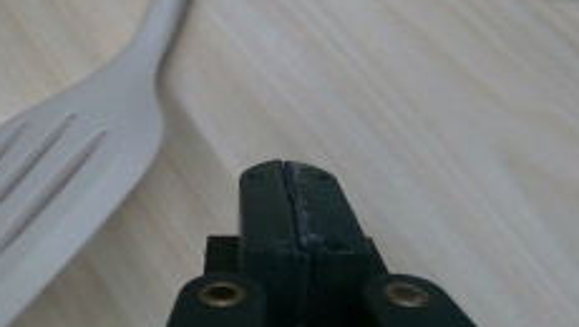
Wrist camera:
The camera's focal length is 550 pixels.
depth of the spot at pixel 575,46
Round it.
21 cm
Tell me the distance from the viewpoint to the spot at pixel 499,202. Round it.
19 cm
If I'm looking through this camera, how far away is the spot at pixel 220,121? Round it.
19 cm
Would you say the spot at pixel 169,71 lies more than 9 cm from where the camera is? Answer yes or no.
yes
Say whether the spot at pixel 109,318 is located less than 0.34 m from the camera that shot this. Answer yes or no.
yes
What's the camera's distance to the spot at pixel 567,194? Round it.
19 cm
